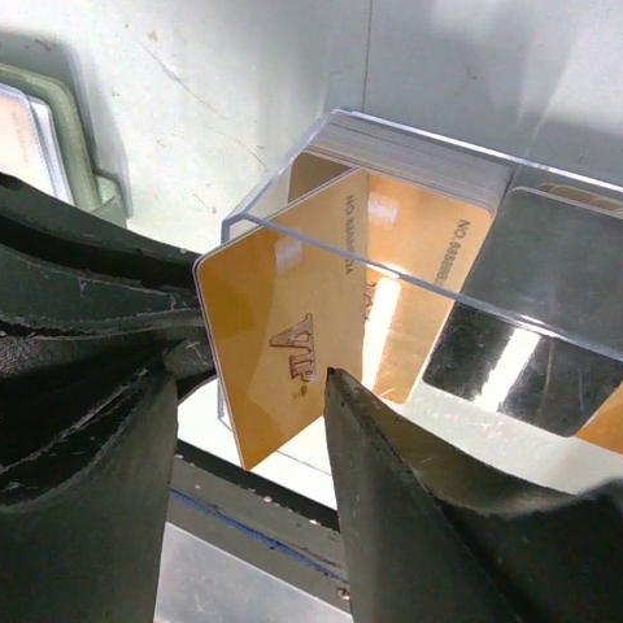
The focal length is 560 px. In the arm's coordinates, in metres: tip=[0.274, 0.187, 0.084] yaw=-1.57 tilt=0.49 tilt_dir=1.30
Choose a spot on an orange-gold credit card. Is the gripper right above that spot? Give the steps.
Orange-gold credit card: pixel (282, 288)
Spot straight below the gripper: (249, 378)
Offset right in the picture ≈ 0.004 m
Offset up in the picture ≈ 0.026 m
Picture right, in the arm's axes = (cos(yaw), sin(yaw)) = (cos(-1.57), sin(-1.57)) = (0.001, -1.000)
Picture up, in the arm's axes = (-sin(yaw), cos(yaw)) = (1.000, 0.001)
Move = offset right × picture right + offset up × picture up = 0.004 × (0.001, -1.000) + 0.026 × (1.000, 0.001) = (0.026, -0.004) m
Target = tip + move = (0.274, 0.187) + (0.026, -0.004) = (0.300, 0.183) m
Distance to move = √(0.026² + (-0.004)²) = 0.026 m
Lined up (within 0.02 m)? 0.026 ≥ 0.02, so no
